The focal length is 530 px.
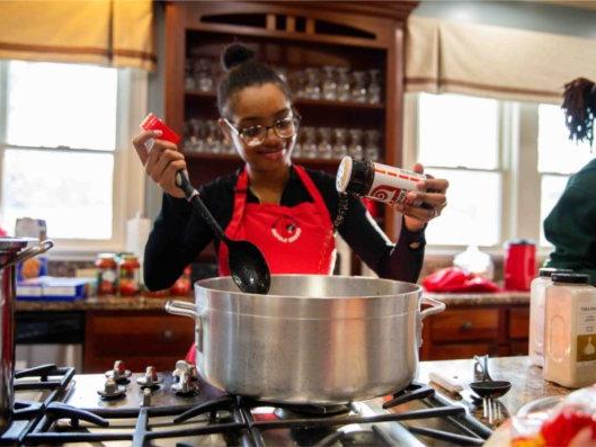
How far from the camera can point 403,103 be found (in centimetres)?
269

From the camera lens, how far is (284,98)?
1.22m

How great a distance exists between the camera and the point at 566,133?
153 cm

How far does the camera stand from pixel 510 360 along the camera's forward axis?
1.01 m

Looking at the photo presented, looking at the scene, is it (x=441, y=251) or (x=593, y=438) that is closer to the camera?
(x=593, y=438)

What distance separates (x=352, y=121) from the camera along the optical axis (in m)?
2.69

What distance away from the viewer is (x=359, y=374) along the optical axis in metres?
0.59

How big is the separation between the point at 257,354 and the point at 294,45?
7.33 feet

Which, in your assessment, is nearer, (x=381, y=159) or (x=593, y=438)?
(x=593, y=438)

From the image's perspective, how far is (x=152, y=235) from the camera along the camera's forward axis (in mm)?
1142

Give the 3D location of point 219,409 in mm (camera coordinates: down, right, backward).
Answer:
(227, -96, -649)

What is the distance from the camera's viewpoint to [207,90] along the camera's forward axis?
234 cm

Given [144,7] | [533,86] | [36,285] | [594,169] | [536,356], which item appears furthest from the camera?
[533,86]

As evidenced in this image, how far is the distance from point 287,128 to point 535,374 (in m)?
0.70

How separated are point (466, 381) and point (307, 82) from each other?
6.11 feet

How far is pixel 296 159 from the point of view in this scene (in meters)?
2.44

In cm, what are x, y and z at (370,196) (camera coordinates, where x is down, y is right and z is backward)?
(-4, 12, -86)

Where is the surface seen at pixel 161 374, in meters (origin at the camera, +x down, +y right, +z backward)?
(0.24, -0.21, -0.83)

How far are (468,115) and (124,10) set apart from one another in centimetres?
189

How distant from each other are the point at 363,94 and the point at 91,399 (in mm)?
2081

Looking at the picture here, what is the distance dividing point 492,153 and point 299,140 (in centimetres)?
129

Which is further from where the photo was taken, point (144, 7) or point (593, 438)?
point (144, 7)

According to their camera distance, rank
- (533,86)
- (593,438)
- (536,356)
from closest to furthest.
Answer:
(593,438)
(536,356)
(533,86)
